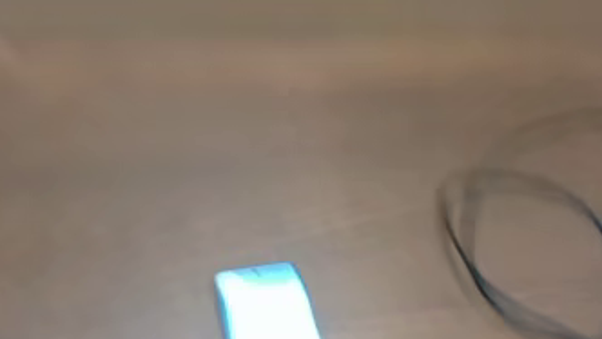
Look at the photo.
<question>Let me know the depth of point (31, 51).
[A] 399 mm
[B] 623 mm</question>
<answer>B</answer>
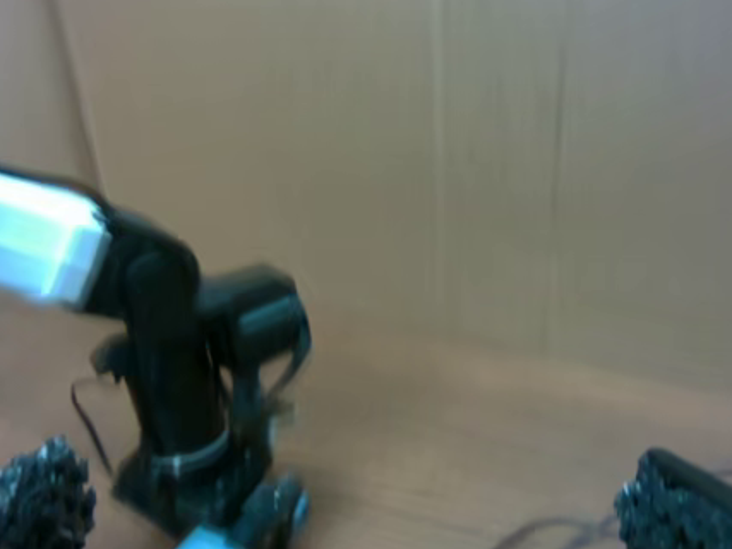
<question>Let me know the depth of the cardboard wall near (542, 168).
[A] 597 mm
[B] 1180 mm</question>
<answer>A</answer>
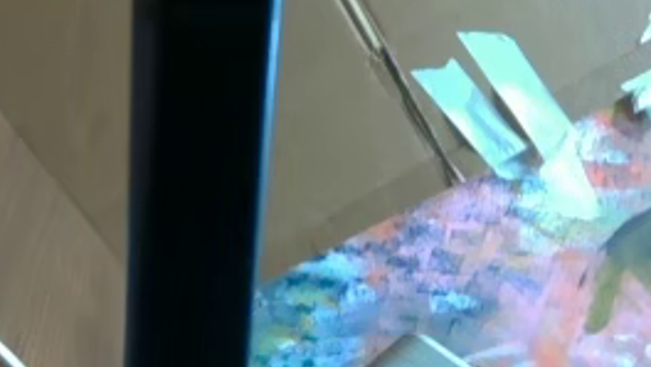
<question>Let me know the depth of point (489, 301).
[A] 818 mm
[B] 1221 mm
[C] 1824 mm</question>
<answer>B</answer>
